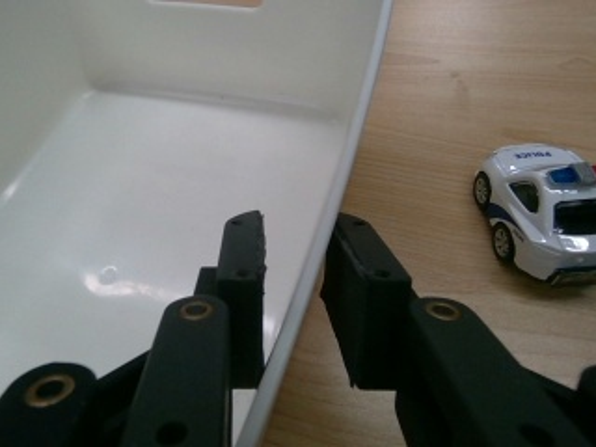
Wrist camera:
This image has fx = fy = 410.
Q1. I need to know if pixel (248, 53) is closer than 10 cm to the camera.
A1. no

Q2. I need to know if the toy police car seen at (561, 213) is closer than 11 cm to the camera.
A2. no

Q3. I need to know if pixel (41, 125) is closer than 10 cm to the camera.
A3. no

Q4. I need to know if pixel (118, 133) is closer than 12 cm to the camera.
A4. no

